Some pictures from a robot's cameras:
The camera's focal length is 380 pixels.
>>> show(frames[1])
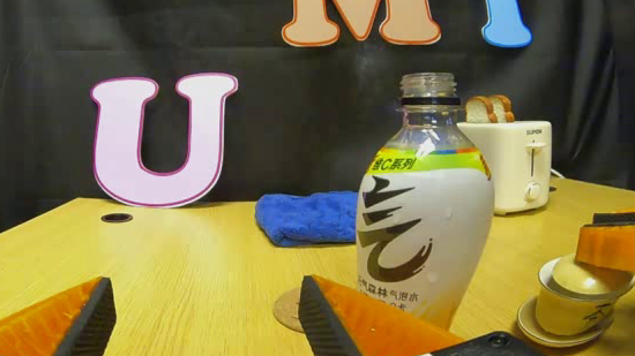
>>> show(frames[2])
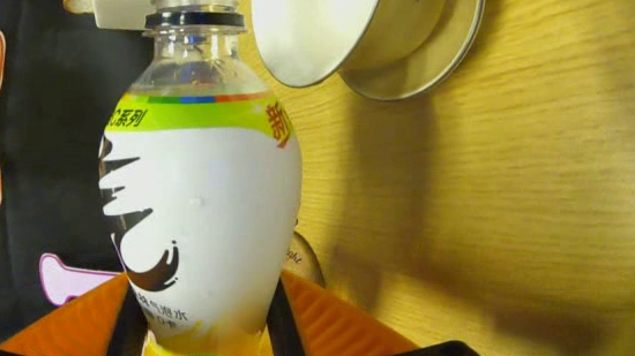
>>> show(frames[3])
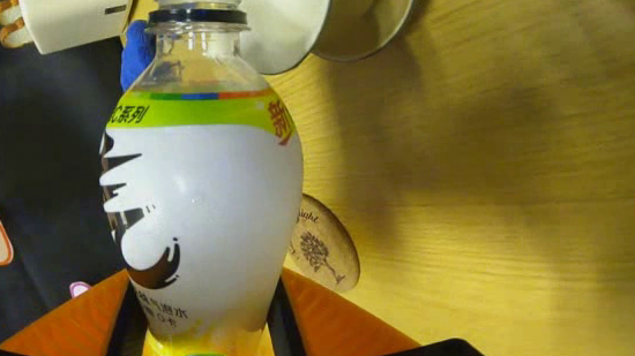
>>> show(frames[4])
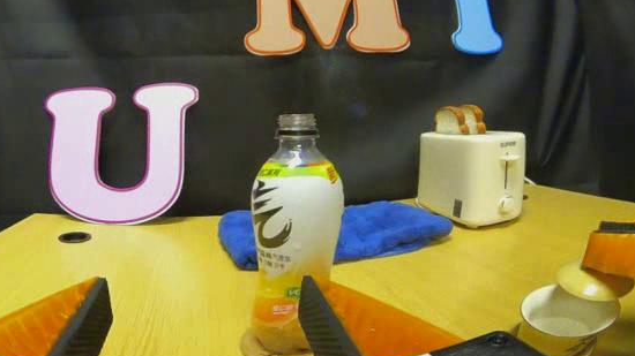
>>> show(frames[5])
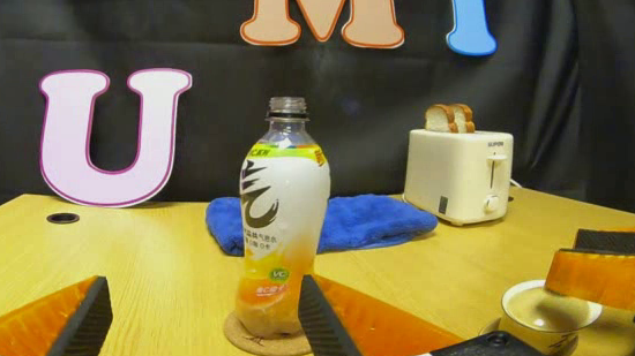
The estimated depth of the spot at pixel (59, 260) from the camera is 35 cm.
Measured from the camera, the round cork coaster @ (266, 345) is 27 cm away.
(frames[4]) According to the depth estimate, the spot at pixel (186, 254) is 49 cm from the camera.
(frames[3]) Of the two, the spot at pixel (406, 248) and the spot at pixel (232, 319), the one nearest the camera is the spot at pixel (232, 319).
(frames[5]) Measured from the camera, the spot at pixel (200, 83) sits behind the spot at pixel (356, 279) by 22 cm.
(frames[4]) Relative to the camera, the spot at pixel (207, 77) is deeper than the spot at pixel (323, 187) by 39 cm.
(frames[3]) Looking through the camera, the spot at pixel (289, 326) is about 11 cm away.
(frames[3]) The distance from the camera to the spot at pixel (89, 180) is 54 cm.
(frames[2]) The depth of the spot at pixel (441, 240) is 15 cm.
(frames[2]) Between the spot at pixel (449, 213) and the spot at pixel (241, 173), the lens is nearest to the spot at pixel (241, 173).
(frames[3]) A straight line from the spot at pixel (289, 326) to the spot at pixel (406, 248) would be 11 cm long.
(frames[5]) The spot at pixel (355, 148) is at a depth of 75 cm.
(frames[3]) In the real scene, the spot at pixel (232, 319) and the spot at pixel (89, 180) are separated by 56 cm, point to point.
